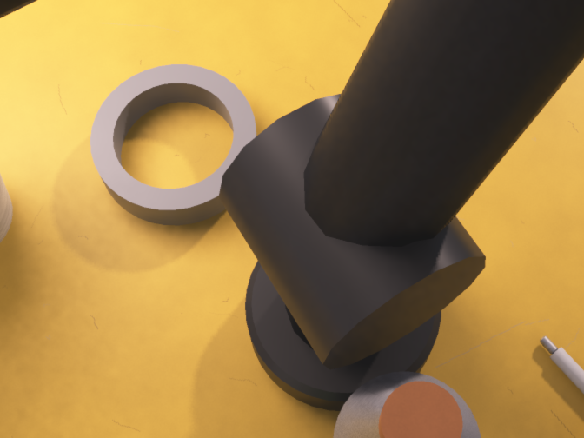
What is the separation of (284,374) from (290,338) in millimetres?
20

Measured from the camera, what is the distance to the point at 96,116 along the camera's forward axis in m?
0.553

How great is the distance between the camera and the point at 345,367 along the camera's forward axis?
473mm

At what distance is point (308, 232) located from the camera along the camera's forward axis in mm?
356

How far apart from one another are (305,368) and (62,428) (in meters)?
0.147

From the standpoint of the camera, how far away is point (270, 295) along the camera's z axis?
49.0cm

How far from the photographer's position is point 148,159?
566 mm

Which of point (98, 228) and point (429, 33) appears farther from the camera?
point (98, 228)

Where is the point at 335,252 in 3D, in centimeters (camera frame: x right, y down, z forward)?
(1.8, 1.4, 34.9)

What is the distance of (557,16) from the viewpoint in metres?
0.247

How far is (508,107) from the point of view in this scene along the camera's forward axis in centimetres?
27.8

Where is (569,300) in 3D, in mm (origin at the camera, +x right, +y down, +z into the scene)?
(168, 49, 521)

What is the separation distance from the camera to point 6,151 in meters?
0.571

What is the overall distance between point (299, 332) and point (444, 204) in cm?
16.9

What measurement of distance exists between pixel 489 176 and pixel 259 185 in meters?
0.233
